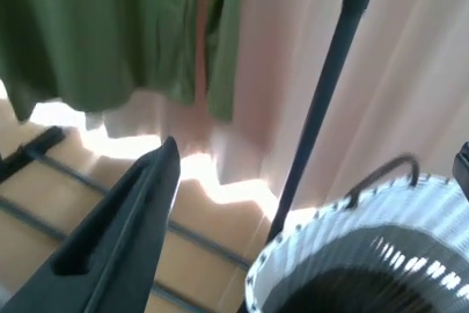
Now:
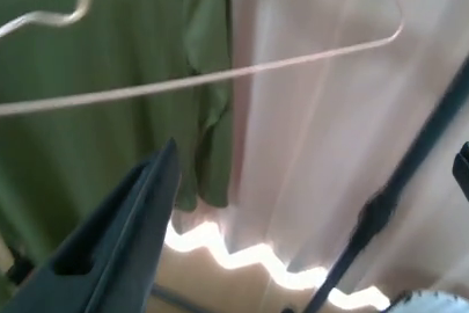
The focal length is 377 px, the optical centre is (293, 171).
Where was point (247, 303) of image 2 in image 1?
[236, 238]
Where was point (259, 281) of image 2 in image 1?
[252, 218]
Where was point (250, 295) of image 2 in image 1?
[241, 230]
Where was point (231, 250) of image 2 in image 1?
[222, 182]
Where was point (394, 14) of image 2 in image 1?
out of view
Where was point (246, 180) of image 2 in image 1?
[240, 78]
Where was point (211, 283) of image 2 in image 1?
[198, 215]
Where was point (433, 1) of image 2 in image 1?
out of view
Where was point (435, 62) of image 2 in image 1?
out of view
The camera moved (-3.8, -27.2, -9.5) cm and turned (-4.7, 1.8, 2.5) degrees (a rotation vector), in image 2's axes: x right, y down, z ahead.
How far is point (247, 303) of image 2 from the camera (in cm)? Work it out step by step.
Same point in image 1: (236, 238)
Lens distortion: small
Corrected for the turn = (236, 238) rotated by (4.7, -1.8, -2.5) degrees = (227, 209)
Shift in y = 209 - 303 = -94 px
Pixels from centre = 209 - 171 = 38 px
Depth = (focal length * move down - pixels from centre * move ahead) / shift = (377 * (-27.2) - 38 * (-9.5)) / (-94) = (-10254.4 - (-361)) / (-94) = -9893.4 / (-94) = 105.2 cm
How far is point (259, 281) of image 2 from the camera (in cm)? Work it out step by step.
Same point in image 1: (252, 218)
Lens distortion: small
Corrected for the turn = (252, 218) rotated by (4.7, -1.8, -2.5) degrees = (242, 189)
Shift in y = 189 - 281 = -92 px
Pixels from centre = 189 - 171 = 18 px
Depth = (focal length * move down - pixels from centre * move ahead) / shift = (377 * (-27.2) - 18 * (-9.5)) / (-92) = (-10254.4 - (-171)) / (-92) = -10083.4 / (-92) = 109.6 cm
